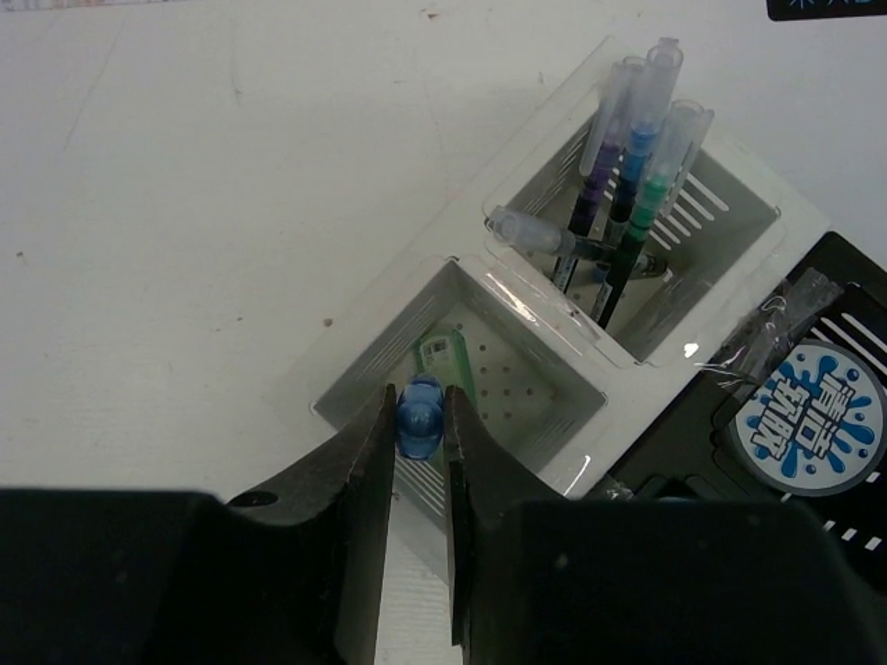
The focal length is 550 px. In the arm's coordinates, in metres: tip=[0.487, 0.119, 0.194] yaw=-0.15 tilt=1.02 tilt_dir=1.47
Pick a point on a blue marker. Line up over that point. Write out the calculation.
Blue marker: at (422, 419)
Where the gripper would land: (421, 401)
Gap right in the picture ≈ 0.001 m
Gap up in the picture ≈ -0.005 m
Picture right, in the arm's axes = (cos(yaw), sin(yaw)) = (cos(-0.15), sin(-0.15)) = (0.989, -0.149)
Picture up, in the arm's axes = (-sin(yaw), cos(yaw)) = (0.149, 0.989)
Move = gap right × picture right + gap up × picture up = 0.001 × (0.989, -0.149) + (-0.005) × (0.149, 0.989) = (0.000, -0.005) m
Target = tip + move = (0.487, 0.119) + (0.000, -0.005) = (0.487, 0.114) m
Distance to move = √(0.000² + (-0.005)²) = 0.005 m
Lined up before the move (within 0.02 m)? 0.005 < 0.02, so yes
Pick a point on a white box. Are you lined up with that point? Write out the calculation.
White box: at (345, 380)
Where the gripper would land: (421, 401)
Gap right in the picture ≈ -0.035 m
Gap up in the picture ≈ 0.009 m
Picture right, in the arm's axes = (cos(yaw), sin(yaw)) = (cos(-0.15), sin(-0.15)) = (0.989, -0.149)
Picture up, in the arm's axes = (-sin(yaw), cos(yaw)) = (0.149, 0.989)
Move = gap right × picture right + gap up × picture up = -0.035 × (0.989, -0.149) + 0.009 × (0.149, 0.989) = (-0.033, 0.014) m
Target = tip + move = (0.487, 0.119) + (-0.033, 0.014) = (0.454, 0.133) m
Distance to move = √((-0.033)² + 0.014²) = 0.036 m
Lined up (within 0.02 m)? 0.036 ≥ 0.02, so no
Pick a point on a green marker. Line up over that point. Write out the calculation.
Green marker: at (647, 205)
Where the gripper would land: (421, 401)
Gap right in the picture ≈ 0.081 m
Gap up in the picture ≈ 0.078 m
Picture right, in the arm's axes = (cos(yaw), sin(yaw)) = (cos(-0.15), sin(-0.15)) = (0.989, -0.149)
Picture up, in the arm's axes = (-sin(yaw), cos(yaw)) = (0.149, 0.989)
Move = gap right × picture right + gap up × picture up = 0.081 × (0.989, -0.149) + 0.078 × (0.149, 0.989) = (0.092, 0.065) m
Target = tip + move = (0.487, 0.119) + (0.092, 0.065) = (0.579, 0.184) m
Distance to move = √(0.092² + 0.065²) = 0.113 m
Lined up before the move (within 0.02 m)? 0.113 ≥ 0.02, so no
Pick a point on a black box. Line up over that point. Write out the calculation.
Black box: at (839, 261)
Where the gripper would land: (421, 401)
Gap right in the picture ≈ 0.142 m
Gap up in the picture ≈ 0.051 m
Picture right, in the arm's axes = (cos(yaw), sin(yaw)) = (cos(-0.15), sin(-0.15)) = (0.989, -0.149)
Picture up, in the arm's axes = (-sin(yaw), cos(yaw)) = (0.149, 0.989)
Move = gap right × picture right + gap up × picture up = 0.142 × (0.989, -0.149) + 0.051 × (0.149, 0.989) = (0.148, 0.029) m
Target = tip + move = (0.487, 0.119) + (0.148, 0.029) = (0.635, 0.148) m
Distance to move = √(0.148² + 0.029²) = 0.151 m
Lined up before the move (within 0.02 m)? 0.151 ≥ 0.02, so no
